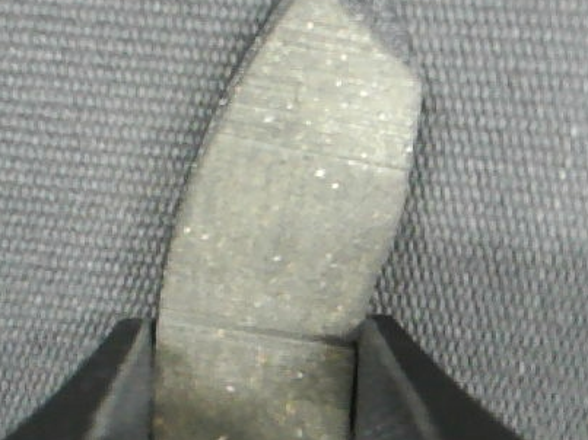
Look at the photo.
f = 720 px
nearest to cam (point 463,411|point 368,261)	Point 463,411.
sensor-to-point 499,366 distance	134 mm.
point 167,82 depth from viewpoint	126 mm.
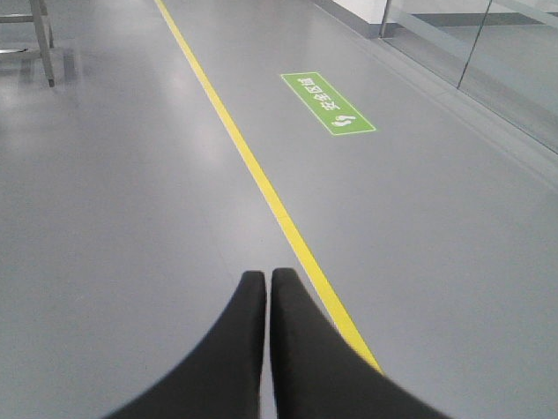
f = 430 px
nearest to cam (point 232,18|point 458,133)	Point 458,133.
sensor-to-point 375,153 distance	2072 mm.
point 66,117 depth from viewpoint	2009 mm.
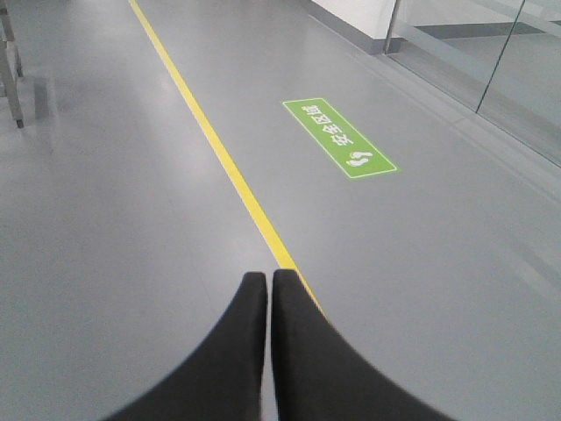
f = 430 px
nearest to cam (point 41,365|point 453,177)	Point 41,365.
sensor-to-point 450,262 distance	1534 mm.
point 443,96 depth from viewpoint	2708 mm.
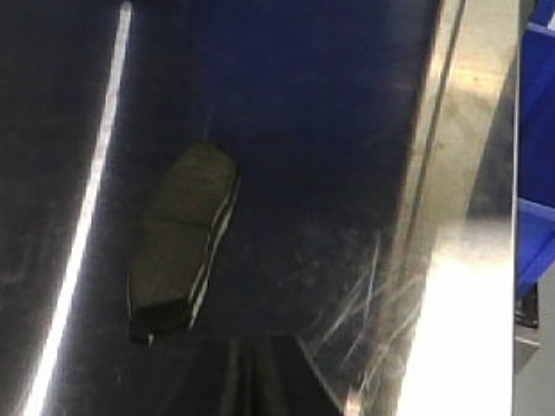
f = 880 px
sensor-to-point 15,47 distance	486 mm.
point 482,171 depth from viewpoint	443 mm.
